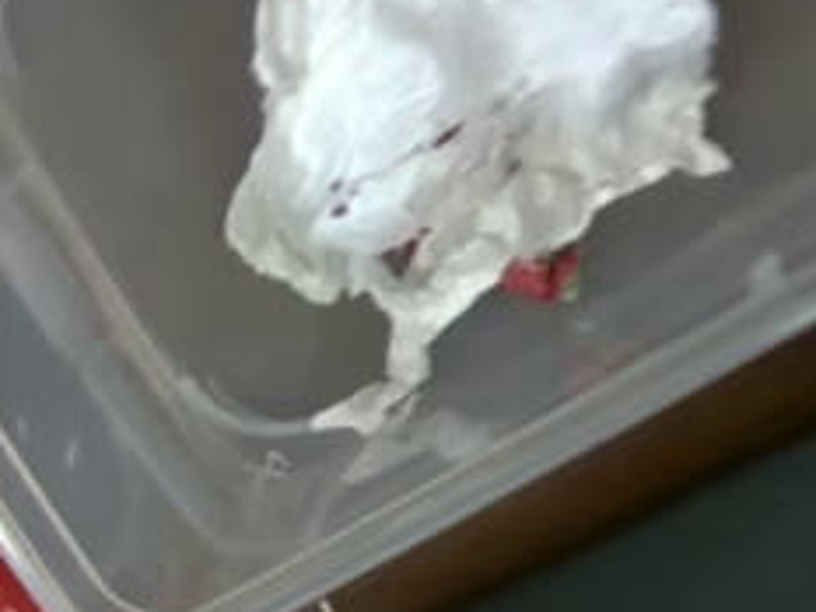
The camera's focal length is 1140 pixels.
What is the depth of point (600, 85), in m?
0.253
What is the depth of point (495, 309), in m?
0.279
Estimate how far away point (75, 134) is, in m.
0.286
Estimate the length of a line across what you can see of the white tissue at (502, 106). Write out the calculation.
Actual span ≈ 10.3 cm
Endpoints: (267, 106), (702, 106)
Span in pixels = 702 - 267 = 435 px
